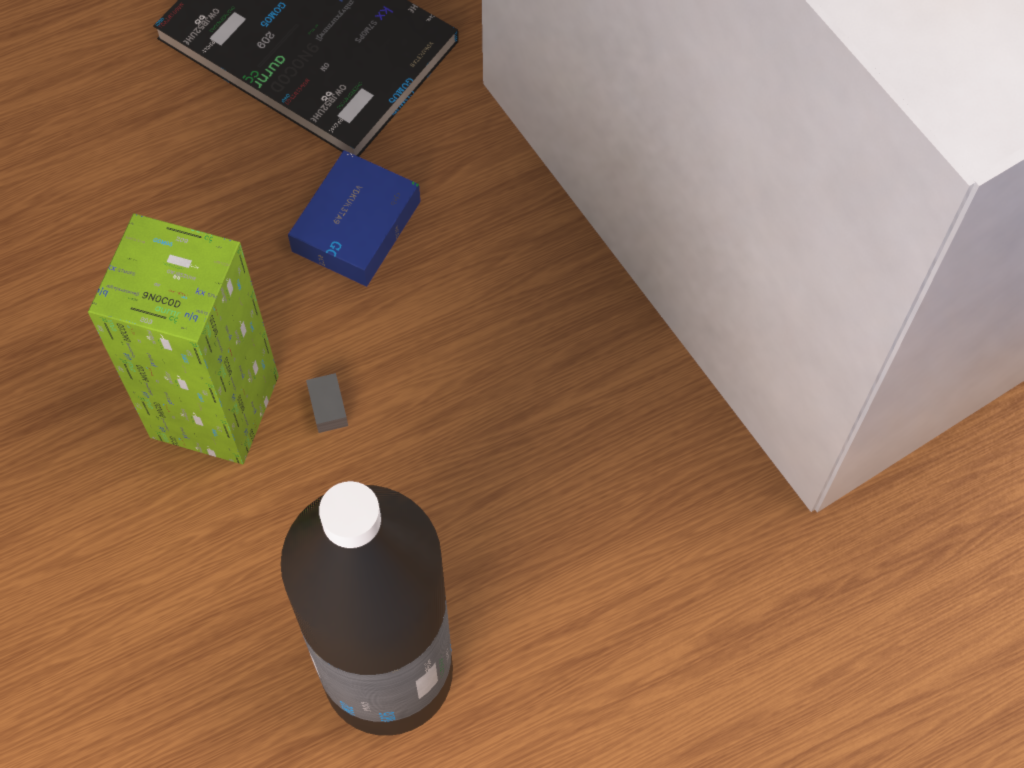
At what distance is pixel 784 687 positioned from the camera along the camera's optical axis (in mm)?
1113

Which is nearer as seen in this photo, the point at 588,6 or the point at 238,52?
the point at 588,6

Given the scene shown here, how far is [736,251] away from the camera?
1047 millimetres

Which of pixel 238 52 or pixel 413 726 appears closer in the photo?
pixel 413 726

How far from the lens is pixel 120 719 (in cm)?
110.2

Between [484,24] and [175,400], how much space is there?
14.75 inches

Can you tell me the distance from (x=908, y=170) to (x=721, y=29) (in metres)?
0.155

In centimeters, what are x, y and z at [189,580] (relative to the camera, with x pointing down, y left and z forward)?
(13.6, 22.3, 114.2)

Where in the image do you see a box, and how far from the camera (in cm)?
[187,337], 100.0 cm

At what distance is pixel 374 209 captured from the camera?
4.055ft

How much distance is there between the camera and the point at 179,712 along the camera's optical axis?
1.104 m

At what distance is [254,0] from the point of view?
4.358 ft

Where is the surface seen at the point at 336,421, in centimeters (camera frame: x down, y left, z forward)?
(2.7, 12.5, 117.9)

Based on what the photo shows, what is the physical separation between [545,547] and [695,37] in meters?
0.385

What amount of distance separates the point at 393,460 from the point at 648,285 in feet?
0.749

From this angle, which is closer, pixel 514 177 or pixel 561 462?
pixel 561 462

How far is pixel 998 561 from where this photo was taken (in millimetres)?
1151

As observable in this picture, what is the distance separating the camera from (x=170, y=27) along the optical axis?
4.320 feet

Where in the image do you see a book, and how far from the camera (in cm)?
(315, 57), 130.5 cm
